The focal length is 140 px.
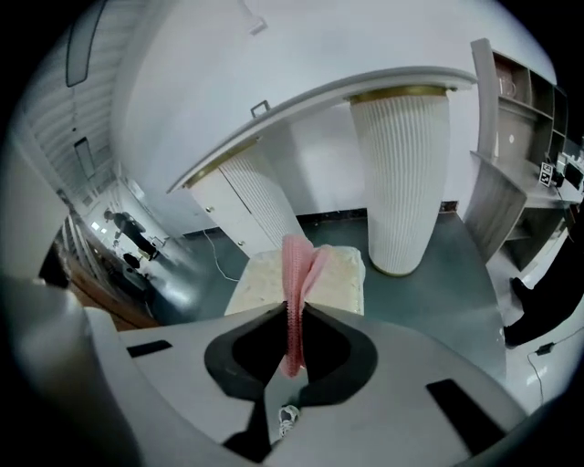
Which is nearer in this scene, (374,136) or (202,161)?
(374,136)

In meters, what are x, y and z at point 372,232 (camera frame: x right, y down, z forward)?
(0.338, -0.008, 0.544)

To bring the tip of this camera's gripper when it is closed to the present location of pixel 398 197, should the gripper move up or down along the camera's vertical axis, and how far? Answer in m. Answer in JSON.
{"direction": "up", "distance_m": 0.161}

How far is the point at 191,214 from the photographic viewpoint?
68.71 inches

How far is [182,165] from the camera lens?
1.08 m

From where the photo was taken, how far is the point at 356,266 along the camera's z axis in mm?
288

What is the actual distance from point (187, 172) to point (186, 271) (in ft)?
5.67

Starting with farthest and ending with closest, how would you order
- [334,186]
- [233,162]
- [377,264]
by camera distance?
[334,186], [377,264], [233,162]

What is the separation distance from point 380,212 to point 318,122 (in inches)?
22.49

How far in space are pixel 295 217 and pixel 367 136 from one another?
22.77 inches

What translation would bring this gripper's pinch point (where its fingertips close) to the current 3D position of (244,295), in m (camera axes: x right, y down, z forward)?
(-0.130, 0.114, 0.238)

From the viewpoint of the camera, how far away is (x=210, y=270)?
129.4 centimetres

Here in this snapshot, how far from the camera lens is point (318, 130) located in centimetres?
63.9

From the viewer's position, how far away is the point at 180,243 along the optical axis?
2369 mm

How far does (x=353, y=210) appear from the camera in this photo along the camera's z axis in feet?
3.08

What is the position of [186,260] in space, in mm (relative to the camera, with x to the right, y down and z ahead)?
(-1594, 392, 1712)

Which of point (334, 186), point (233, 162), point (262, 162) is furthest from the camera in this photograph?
point (334, 186)

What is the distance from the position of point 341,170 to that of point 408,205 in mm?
525

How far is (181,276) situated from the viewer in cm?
147.2

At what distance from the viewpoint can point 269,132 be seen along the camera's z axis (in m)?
0.70

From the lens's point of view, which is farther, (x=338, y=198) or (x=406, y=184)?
(x=338, y=198)

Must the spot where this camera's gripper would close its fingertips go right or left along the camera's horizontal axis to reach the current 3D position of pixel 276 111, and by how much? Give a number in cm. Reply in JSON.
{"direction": "left", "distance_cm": 3.1}

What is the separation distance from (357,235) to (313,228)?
0.35 meters

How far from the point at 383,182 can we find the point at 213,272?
1.50m

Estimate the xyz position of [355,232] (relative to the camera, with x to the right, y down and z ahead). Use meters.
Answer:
(0.423, -0.013, 0.903)

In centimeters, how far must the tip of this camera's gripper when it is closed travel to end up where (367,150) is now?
42.4

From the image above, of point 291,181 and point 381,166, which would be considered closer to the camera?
point 381,166
